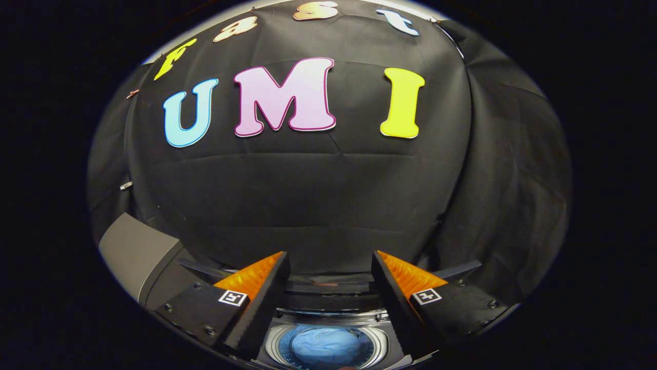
From the lens, the spot at (229,252) is about 72.0 cm away.
The z-distance from the camera to the spot at (437,109) is 49.4 cm.
Relative to the camera, the spot at (271,163) sits at a depth of 55.6 cm.
In camera coordinates, the spot at (302,241) has a depth of 71.3 cm.
Along the camera's viewing axis, the spot at (290,85) is 43.3 cm out.
